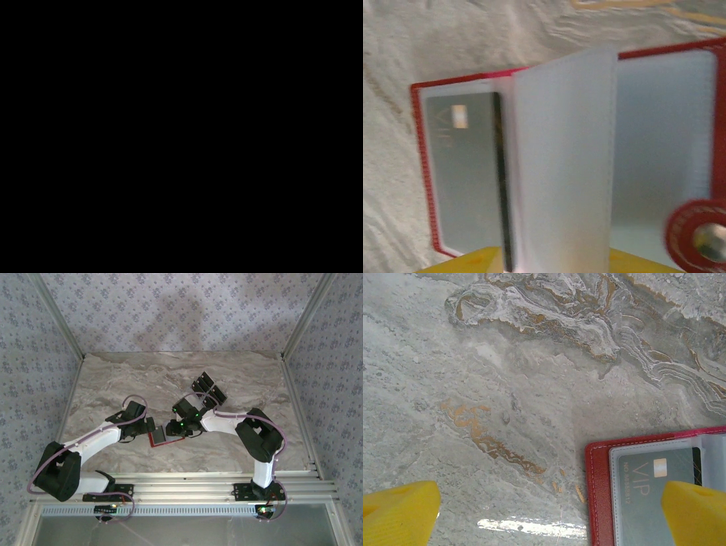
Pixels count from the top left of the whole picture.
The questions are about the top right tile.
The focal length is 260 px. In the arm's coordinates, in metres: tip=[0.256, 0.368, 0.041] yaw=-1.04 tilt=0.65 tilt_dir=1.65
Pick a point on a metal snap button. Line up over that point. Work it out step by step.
Metal snap button: pixel (714, 242)
Going straight down, the gripper lands at: (573, 231)
Offset right in the image ≈ 0.051 m
Offset up in the image ≈ 0.018 m (measured parallel to the ground, though from here the point appears below the landing spot)
Image right, in the arm's axes = (cos(yaw), sin(yaw)) = (cos(-1.04), sin(-1.04)) = (0.506, -0.862)
Image up, in the arm's axes = (-sin(yaw), cos(yaw)) = (0.862, 0.506)
Move = offset right * image right + offset up * image up = 0.051 * (0.506, -0.862) + 0.018 * (0.862, 0.506) = (0.041, -0.035) m
Target = tip + move = (0.256, 0.368) + (0.041, -0.035) = (0.297, 0.333) m
Distance to move = sqrt(0.041^2 + (-0.035)^2) = 0.054 m
Lined up to begin with (within 0.02 m)? 0.054 >= 0.02, so no
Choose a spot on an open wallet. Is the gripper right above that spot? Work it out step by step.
Open wallet: pixel (431, 164)
Going straight down, the gripper lands at: (573, 231)
Offset right in the image ≈ -0.084 m
Offset up in the image ≈ 0.024 m
Image right, in the arm's axes = (cos(yaw), sin(yaw)) = (cos(-1.04), sin(-1.04)) = (0.506, -0.862)
Image up, in the arm's axes = (-sin(yaw), cos(yaw)) = (0.862, 0.506)
Move = offset right * image right + offset up * image up = -0.084 * (0.506, -0.862) + 0.024 * (0.862, 0.506) = (-0.022, 0.085) m
Target = tip + move = (0.256, 0.368) + (-0.022, 0.085) = (0.234, 0.453) m
Distance to move = sqrt((-0.022)^2 + 0.085^2) = 0.088 m
Lined up (within 0.02 m)? 0.088 >= 0.02, so no
